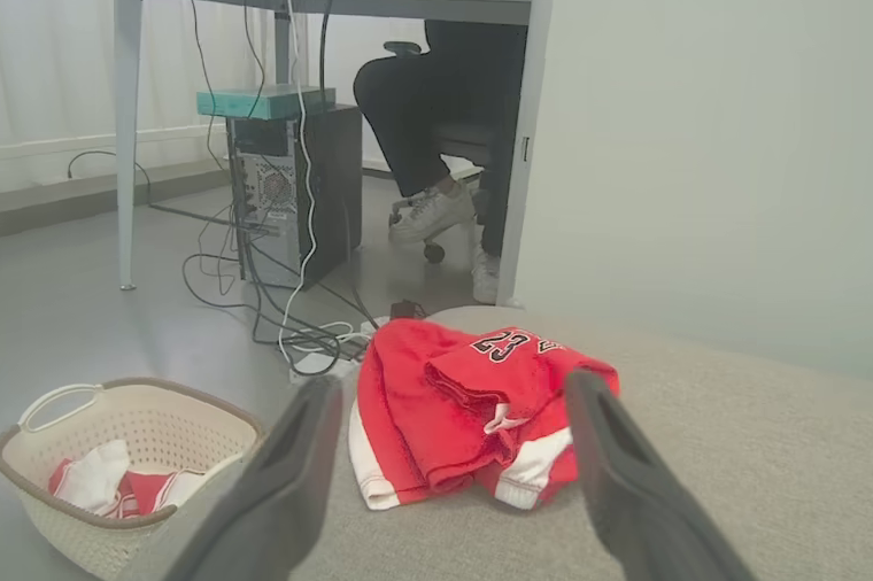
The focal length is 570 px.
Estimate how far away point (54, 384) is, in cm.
112.9
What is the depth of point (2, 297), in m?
1.461
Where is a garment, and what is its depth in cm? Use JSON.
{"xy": [460, 420], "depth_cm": 34.9}
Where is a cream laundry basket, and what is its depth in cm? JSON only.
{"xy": [184, 432], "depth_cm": 82.3}
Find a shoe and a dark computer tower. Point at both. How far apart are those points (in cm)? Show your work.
Shoe: at (440, 211), depth: about 185.4 cm
Dark computer tower: at (271, 200), depth: about 147.0 cm
Offset across the image: about 42.7 cm
Depth offset = 185.4 - 147.0 = 38.4 cm
Total distance = sqrt(offset across the image^2 + depth offset^2) = sqrt(42.7^2 + 38.4^2) = 57.4 cm
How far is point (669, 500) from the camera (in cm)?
7.3
